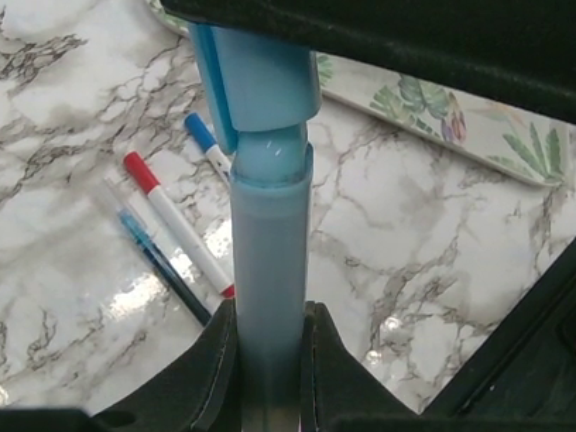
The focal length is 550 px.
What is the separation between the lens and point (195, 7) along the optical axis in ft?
0.240

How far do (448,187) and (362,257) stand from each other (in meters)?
0.125

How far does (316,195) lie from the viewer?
17.70 inches

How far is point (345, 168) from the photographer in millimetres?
470

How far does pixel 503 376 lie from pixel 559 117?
17.29 inches

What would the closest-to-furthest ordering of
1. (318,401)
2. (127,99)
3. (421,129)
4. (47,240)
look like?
1. (318,401)
2. (47,240)
3. (127,99)
4. (421,129)

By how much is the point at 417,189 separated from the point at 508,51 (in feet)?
1.413

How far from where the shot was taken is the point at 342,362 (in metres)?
0.097

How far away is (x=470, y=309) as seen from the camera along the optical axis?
1.531 feet

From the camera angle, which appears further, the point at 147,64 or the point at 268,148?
the point at 147,64

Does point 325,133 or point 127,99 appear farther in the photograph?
point 325,133

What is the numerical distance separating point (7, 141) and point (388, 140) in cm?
30.6

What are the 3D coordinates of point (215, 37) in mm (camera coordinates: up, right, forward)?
(26, -11, 82)

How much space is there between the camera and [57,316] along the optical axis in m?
0.341

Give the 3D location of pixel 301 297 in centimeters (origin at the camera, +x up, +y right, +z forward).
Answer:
(-1.6, 0.3, 10.8)

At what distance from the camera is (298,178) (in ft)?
0.302

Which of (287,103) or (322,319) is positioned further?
(322,319)

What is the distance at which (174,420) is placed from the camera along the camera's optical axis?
7.1 cm

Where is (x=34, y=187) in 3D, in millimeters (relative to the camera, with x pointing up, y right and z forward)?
(19, -166, 365)

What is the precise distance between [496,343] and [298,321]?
1.337ft

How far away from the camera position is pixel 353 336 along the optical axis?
414 mm

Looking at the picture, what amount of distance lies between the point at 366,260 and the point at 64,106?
0.829ft

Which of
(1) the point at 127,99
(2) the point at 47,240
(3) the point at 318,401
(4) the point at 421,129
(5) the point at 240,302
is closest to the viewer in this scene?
(3) the point at 318,401
